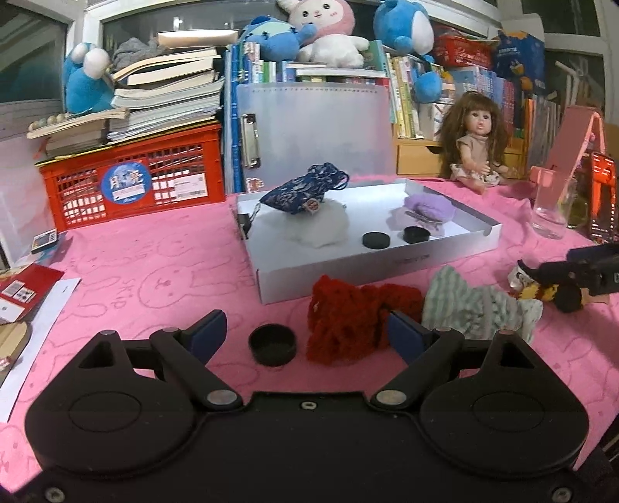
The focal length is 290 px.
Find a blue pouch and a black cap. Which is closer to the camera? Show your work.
Blue pouch: at (306, 190), depth ≈ 31.6 cm
Black cap: at (272, 344), depth ≈ 19.1 cm
Compare the depths: 19.1 < 31.6
Closer to the camera: black cap
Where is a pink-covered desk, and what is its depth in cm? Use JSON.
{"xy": [155, 271], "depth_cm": 29.3}
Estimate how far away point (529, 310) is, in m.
0.146
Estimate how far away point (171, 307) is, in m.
0.238
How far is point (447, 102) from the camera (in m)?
0.601
